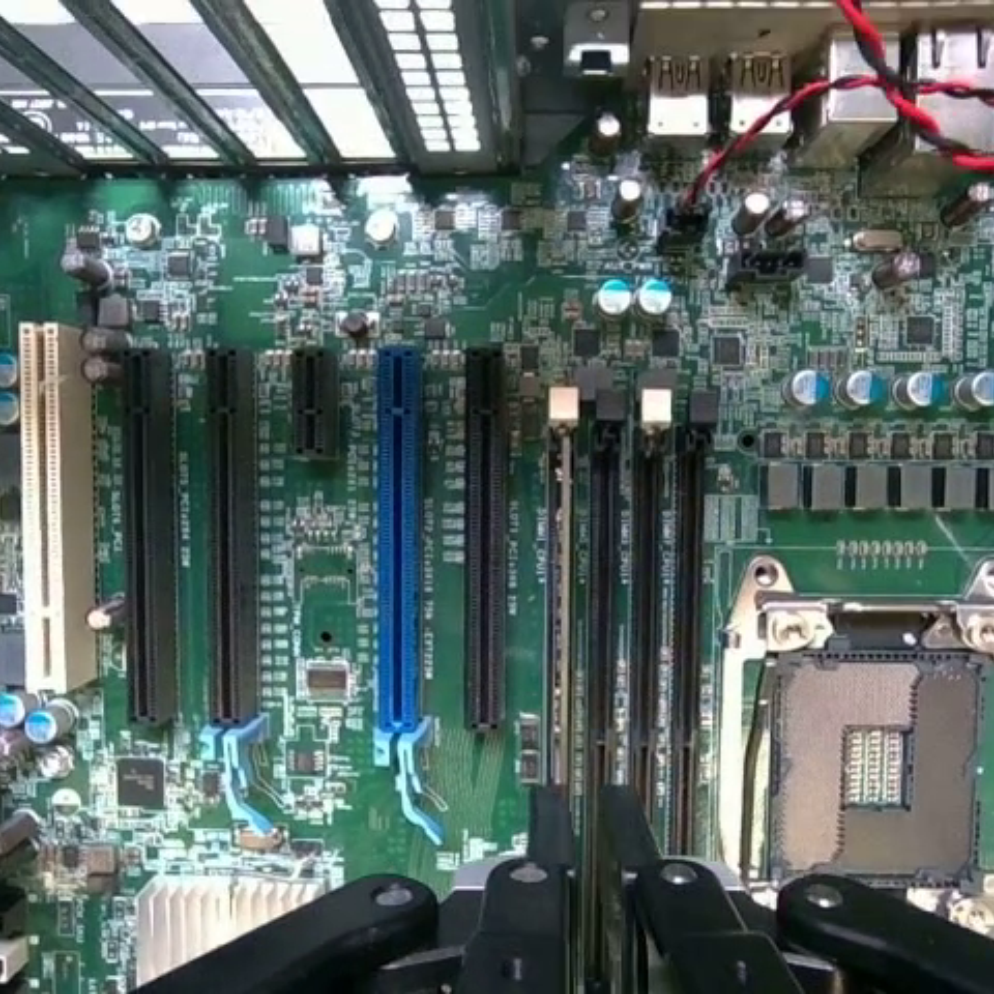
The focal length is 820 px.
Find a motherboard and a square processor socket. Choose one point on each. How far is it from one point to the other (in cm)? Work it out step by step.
Motherboard: at (419, 502), depth ≈ 19.8 cm
Square processor socket: at (874, 734), depth ≈ 19.8 cm
Offset across the image ≈ 12.5 cm
Depth offset = 19.8 - 19.8 = 0.0 cm
Straight-line distance = sqrt(offset across the image^2 + depth offset^2) = sqrt(12.5^2 + 0.0^2) = 12.5 cm
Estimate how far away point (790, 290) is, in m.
0.195
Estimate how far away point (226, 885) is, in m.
0.200
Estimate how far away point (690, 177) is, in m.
0.193
